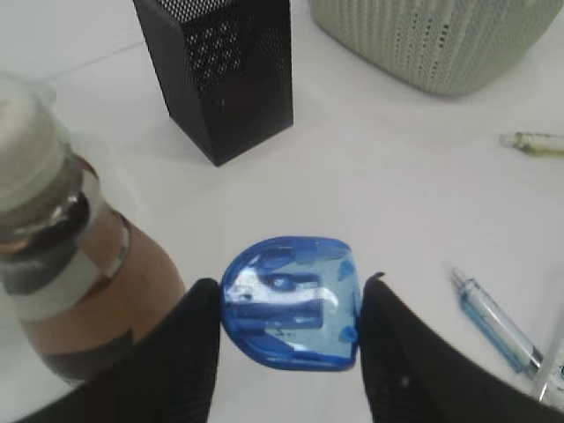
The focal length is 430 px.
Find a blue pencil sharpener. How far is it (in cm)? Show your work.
Location: (291, 291)
Edges: (290, 237), (290, 369)
Size in pixels = 369 - 237 = 132 px
Physical size ~ 3.9 cm
Distance = focal length * physical size / size in pixels = 430 * 3.9 / 132 = 12.7 cm
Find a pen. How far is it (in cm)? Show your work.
Location: (523, 357)
Edges: (483, 331), (504, 313)
Size in pixels = sqrt((504 - 483)**2 + (331 - 313)**2) = 28 px
Physical size ~ 1.5 cm
Distance = focal length * physical size / size in pixels = 430 * 1.5 / 28 = 23.0 cm
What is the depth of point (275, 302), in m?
0.122
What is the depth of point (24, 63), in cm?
39.4
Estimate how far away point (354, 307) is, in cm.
12.2
